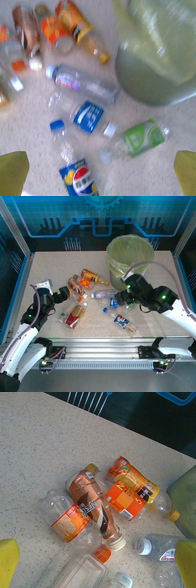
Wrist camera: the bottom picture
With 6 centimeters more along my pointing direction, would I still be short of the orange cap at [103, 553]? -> yes
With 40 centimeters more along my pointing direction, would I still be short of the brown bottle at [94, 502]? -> no
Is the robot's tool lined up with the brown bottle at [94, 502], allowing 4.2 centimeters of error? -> no
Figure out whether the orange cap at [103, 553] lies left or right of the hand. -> right
